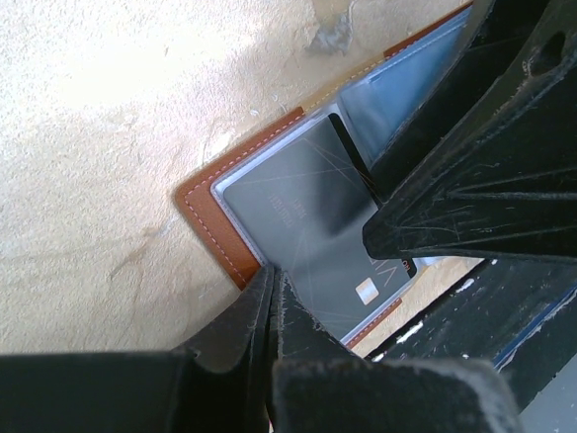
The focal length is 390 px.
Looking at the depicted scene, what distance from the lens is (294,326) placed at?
0.293 ft

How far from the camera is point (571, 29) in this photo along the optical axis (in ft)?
0.254

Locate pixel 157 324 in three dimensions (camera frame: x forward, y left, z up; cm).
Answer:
(13.8, 4.7, -3.9)

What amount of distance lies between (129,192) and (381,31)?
4.73 inches

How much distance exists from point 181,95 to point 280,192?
0.160 feet

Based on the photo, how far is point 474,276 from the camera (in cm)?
21.1

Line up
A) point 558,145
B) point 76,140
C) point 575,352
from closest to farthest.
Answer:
1. point 558,145
2. point 76,140
3. point 575,352

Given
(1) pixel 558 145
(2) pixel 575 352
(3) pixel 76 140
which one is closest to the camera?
(1) pixel 558 145

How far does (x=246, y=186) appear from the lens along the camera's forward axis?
0.141m

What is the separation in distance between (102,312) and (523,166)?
0.451 ft

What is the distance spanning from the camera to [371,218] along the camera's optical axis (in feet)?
0.434

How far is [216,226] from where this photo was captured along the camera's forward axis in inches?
5.54

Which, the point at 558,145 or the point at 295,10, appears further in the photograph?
the point at 295,10

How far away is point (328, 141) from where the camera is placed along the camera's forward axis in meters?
0.151

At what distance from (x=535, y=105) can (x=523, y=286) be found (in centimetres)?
17.8

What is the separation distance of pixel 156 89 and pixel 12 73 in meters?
0.039

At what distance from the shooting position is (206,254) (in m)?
0.142

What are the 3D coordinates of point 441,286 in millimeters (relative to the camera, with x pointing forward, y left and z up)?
(203, -81, -37)

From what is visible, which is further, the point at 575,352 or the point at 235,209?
the point at 575,352

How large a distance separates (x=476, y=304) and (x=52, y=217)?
20.9 centimetres

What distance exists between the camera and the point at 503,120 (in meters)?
0.094

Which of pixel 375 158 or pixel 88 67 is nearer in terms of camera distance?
pixel 88 67

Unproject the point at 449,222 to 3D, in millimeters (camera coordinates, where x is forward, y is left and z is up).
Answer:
(120, -51, -2)
